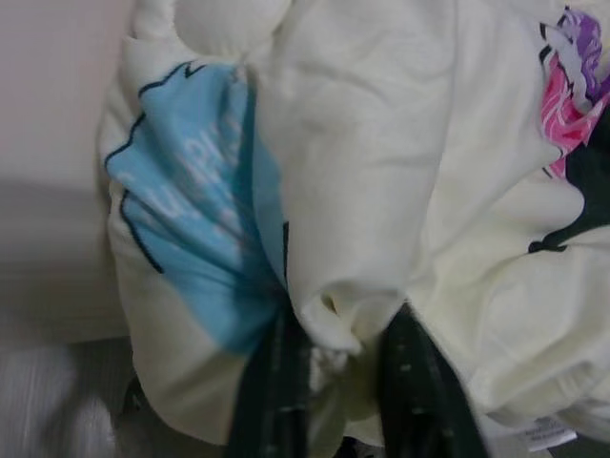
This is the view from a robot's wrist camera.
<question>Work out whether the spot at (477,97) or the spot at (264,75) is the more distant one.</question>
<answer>The spot at (477,97) sits farther back.</answer>
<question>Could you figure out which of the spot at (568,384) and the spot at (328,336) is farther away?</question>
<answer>Farther: the spot at (568,384)</answer>
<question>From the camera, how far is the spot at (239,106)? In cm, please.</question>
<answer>Maybe 9.1 cm.</answer>
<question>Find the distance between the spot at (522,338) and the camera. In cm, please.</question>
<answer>About 13.1 cm from the camera.</answer>
